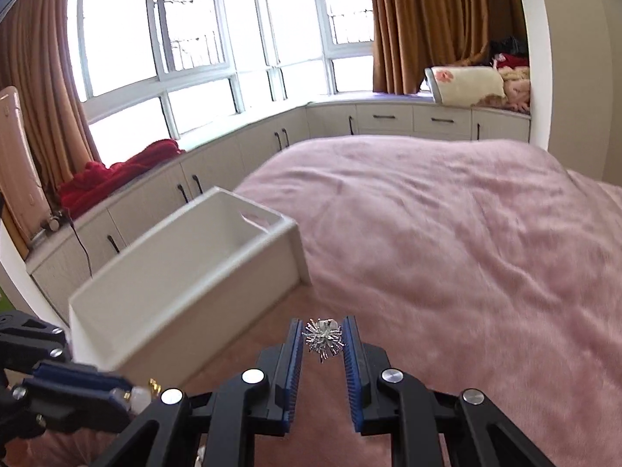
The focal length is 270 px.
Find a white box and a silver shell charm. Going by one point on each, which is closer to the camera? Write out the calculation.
White box: pixel (175, 274), depth ~ 36.2 cm
Silver shell charm: pixel (322, 335), depth ~ 11.4 cm
Depths: 11.4 < 36.2
Answer: silver shell charm
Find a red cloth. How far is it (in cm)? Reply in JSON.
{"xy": [106, 180], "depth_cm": 68.6}
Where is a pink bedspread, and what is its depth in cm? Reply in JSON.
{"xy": [496, 271], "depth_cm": 29.1}
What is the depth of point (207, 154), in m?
1.00
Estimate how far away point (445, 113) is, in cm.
125.6
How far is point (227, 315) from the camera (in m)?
0.27
